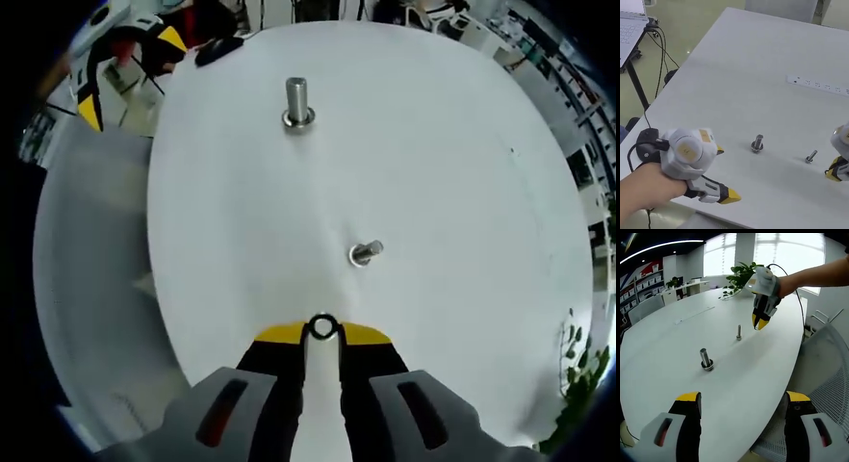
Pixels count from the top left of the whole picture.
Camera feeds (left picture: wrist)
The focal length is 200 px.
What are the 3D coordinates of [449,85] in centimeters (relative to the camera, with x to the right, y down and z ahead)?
(25.3, -28.6, 24.5)

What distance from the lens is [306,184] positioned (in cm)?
19.6

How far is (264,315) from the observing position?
171 millimetres

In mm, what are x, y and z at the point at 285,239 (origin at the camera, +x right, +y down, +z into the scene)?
(-27, 3, 185)

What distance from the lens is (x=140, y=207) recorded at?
0.197m

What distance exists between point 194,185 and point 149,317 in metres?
0.168

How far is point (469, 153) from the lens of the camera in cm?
21.0

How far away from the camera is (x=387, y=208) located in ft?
0.627

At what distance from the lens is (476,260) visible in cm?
18.1

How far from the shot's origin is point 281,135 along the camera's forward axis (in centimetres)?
20.8

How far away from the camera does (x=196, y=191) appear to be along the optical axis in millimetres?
196

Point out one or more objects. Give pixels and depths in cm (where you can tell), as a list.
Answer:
- small washer (322,328)
- large upright bolt (297,101): 16.4 cm
- small bolt (364,253): 15.5 cm

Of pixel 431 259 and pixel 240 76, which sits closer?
pixel 431 259

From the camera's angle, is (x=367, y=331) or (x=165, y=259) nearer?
(x=367, y=331)

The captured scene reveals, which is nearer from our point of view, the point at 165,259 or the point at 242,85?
the point at 165,259

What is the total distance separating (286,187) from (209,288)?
125mm

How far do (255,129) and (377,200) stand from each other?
6.31 inches

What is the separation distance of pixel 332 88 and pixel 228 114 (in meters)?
0.143
